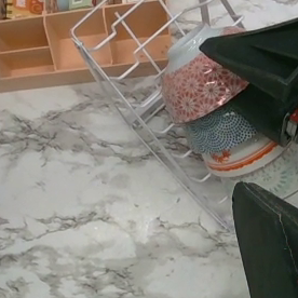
<question>Okay, the spot at (61, 30) versus the spot at (245, 122): which one's closer to the camera?</question>
<answer>The spot at (245, 122).</answer>
<question>Tell me the distance from the viewpoint to the spot at (127, 280).</question>
<answer>534 mm.</answer>
<question>the depth at the spot at (252, 59)?</question>
<answer>313 mm.</answer>
<question>Estimate depth: the spot at (34, 271).</question>
<answer>550 mm.</answer>
<question>Tell me the distance from the camera to the spot at (188, 284).</question>
<answer>525 mm.</answer>
<question>Find the depth of the spot at (8, 150).</question>
<answer>600 mm.</answer>
